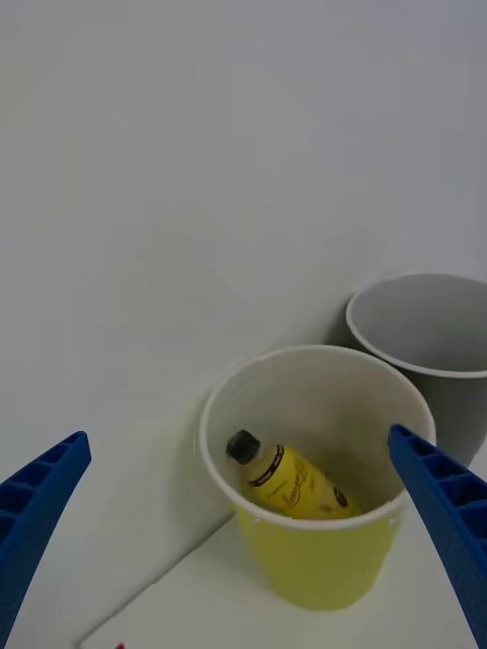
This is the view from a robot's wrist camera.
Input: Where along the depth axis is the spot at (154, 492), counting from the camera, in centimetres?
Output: 41.8 cm
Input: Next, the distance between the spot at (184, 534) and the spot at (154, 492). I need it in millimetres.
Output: 109 mm
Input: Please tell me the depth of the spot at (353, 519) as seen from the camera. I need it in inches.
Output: 11.1 in
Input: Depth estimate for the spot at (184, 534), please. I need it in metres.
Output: 0.487 m
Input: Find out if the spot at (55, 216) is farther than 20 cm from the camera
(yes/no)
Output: Yes
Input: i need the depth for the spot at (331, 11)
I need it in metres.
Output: 0.350 m
